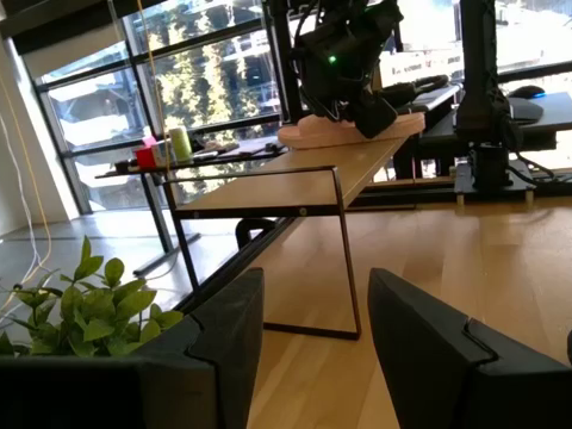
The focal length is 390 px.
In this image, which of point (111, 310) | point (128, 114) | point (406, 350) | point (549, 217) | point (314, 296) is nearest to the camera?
point (406, 350)

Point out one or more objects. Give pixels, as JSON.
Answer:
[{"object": "shelf", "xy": [292, 179]}]

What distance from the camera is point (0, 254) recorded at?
366.0cm

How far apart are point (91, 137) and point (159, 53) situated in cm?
116.7

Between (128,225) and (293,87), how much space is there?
2.980 m

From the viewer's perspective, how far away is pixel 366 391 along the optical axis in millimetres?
325

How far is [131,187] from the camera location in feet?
12.662

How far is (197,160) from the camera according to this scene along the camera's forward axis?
7.671 ft

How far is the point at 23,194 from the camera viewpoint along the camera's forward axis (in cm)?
384.4

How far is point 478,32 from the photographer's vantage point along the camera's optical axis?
23.64 inches

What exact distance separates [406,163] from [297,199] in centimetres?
80.1

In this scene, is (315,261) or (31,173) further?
(31,173)

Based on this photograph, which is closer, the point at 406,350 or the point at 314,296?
the point at 406,350

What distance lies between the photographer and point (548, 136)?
35.42 inches

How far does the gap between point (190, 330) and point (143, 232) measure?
3.665 meters

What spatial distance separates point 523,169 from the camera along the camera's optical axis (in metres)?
0.713

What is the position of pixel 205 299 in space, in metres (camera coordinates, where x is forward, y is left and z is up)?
(0.527, 0.110, -0.117)

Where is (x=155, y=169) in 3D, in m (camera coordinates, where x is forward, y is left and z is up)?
(2.423, 0.822, 0.281)
